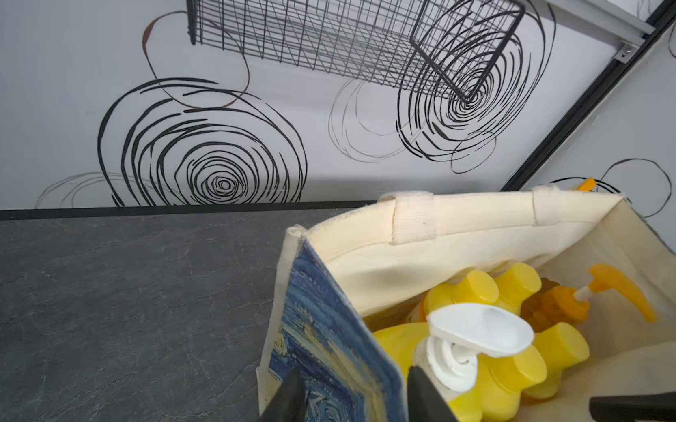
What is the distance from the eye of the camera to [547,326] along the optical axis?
0.830ft

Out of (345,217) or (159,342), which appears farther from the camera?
(159,342)

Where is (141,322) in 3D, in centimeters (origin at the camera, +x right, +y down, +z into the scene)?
(-24.3, 13.1, 35.1)

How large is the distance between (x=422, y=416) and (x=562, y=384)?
245 millimetres

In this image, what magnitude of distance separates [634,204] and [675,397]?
0.592m

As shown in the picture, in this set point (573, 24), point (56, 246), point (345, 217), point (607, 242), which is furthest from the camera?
point (573, 24)

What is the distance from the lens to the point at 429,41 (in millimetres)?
437

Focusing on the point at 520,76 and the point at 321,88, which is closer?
the point at 321,88

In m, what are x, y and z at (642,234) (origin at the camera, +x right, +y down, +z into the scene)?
(0.295, 0.021, 0.243)

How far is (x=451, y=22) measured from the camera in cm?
42.3

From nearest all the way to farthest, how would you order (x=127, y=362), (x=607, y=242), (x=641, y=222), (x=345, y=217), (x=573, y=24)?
(x=345, y=217) → (x=641, y=222) → (x=607, y=242) → (x=127, y=362) → (x=573, y=24)

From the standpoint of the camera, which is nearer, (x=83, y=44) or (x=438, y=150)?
(x=83, y=44)

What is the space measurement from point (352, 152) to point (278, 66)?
20.0 cm

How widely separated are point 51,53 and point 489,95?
665mm

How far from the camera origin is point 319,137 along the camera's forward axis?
0.508m

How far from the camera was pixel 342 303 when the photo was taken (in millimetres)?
113

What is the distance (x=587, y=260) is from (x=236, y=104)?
0.493 metres

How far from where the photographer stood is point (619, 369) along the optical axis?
20.9 cm

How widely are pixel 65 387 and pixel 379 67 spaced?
544 mm

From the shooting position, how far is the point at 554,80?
1.819 ft

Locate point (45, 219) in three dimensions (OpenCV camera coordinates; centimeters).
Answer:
(-40.9, 1.3, 41.0)

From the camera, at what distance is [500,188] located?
780 millimetres

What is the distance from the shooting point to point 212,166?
1.594 ft
